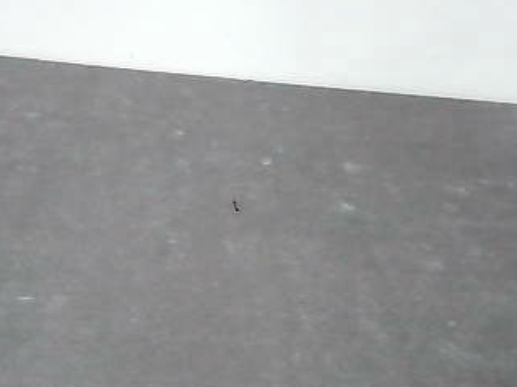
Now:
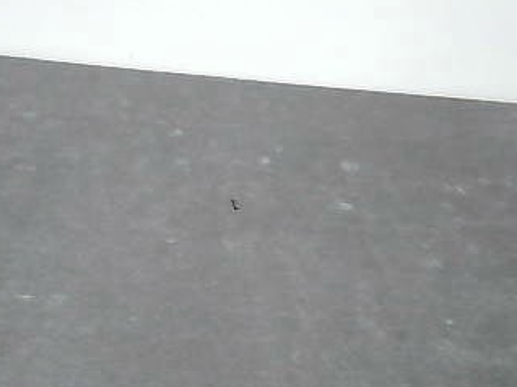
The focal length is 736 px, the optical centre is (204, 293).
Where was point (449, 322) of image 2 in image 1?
[451, 324]
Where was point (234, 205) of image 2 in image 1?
[236, 206]
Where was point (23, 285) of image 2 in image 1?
[24, 286]
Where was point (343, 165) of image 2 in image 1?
[345, 165]
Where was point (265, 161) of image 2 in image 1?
[267, 162]
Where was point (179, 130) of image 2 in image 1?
[180, 131]
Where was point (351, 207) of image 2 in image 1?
[353, 208]
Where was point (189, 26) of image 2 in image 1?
[190, 27]
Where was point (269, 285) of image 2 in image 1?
[270, 286]
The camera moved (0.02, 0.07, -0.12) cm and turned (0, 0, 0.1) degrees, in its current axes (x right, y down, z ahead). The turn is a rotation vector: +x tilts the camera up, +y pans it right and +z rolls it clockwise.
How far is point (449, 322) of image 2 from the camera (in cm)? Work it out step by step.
In image 1: (451, 324)
Lens distortion: small
Corrected for the turn = (451, 324) rotated by (0, 0, -0.1) degrees = (451, 324)
Disparity in x = 451 - 449 = 2 px, too small to triangulate
Depth by eye ~ 39.2 cm
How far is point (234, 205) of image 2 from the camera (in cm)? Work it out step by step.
In image 1: (236, 206)
Lens distortion: small
Corrected for the turn = (236, 206) rotated by (0, 0, -0.1) degrees = (236, 206)
Disparity in x = 236 - 234 = 2 px, too small to triangulate
Depth by eye ~ 48.6 cm
